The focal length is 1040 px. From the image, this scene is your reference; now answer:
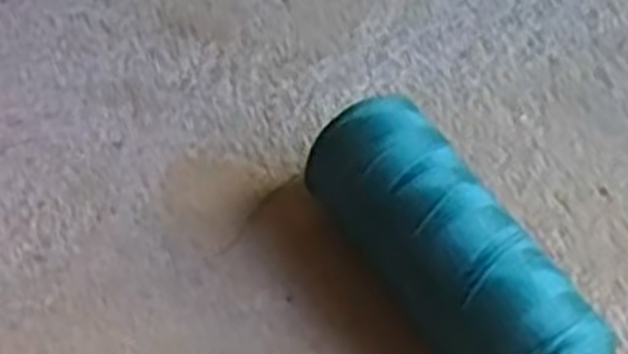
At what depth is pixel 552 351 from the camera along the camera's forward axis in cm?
42.7

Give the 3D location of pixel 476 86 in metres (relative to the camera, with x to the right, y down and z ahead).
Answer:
(0.093, -0.051, 0.594)

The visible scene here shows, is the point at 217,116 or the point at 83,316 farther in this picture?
the point at 217,116

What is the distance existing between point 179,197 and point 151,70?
0.09 meters

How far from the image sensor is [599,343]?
441 mm

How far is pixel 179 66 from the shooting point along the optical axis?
608 mm

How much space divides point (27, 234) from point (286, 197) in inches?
5.32

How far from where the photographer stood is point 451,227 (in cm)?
46.4

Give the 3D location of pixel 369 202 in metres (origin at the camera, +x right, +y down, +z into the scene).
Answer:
(0.026, 0.012, 0.485)

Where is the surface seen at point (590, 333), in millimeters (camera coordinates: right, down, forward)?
(115, 65, 439)

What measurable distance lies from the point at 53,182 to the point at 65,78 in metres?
0.07

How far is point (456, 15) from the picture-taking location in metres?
0.63

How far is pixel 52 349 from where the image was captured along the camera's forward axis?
19.78 inches

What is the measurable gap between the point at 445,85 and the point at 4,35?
0.878ft

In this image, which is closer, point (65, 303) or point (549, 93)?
point (65, 303)

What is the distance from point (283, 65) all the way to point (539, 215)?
0.551 feet

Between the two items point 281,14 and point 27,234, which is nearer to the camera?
point 27,234

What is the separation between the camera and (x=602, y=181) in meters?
0.55

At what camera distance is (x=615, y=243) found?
1.752 feet

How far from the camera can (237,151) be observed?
22.43 inches

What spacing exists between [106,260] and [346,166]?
0.14 metres
